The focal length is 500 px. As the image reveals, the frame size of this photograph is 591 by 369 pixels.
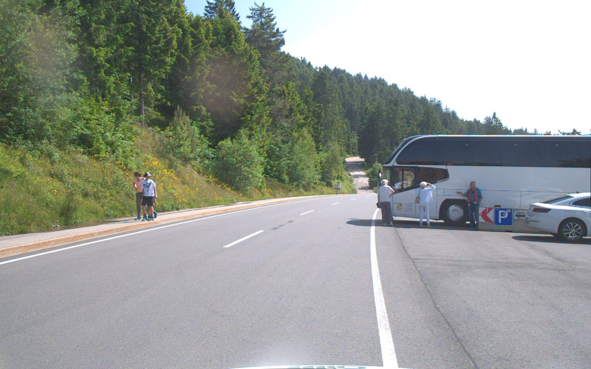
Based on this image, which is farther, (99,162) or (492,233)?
(99,162)

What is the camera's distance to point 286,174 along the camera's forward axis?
5857cm

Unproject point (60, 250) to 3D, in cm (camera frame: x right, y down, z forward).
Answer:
(-524, 143, 1084)

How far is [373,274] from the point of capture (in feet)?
27.3

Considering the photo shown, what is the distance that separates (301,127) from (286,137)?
14117 mm

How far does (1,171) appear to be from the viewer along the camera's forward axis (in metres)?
15.1

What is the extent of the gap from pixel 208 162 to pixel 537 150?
987 inches

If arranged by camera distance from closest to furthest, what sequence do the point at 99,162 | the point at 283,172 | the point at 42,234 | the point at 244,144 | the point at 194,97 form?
the point at 42,234, the point at 99,162, the point at 244,144, the point at 194,97, the point at 283,172

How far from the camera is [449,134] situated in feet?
64.5

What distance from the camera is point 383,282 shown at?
7778mm

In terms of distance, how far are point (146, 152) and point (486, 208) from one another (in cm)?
1939

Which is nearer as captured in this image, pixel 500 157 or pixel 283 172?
pixel 500 157

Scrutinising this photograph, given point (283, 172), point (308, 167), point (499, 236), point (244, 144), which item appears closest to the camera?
point (499, 236)

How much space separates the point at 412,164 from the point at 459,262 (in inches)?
390

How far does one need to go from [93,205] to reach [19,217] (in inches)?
166

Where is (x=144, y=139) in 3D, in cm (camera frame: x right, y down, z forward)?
(-1032, -264, 3292)

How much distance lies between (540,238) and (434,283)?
348 inches

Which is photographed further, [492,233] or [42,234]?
[492,233]

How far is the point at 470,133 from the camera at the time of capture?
19.2 meters

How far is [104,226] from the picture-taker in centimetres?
1502

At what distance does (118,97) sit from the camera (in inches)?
1036

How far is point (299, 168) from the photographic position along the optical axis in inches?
2278

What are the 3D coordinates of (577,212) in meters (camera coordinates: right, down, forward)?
(8.06, 0.87, 14.43)
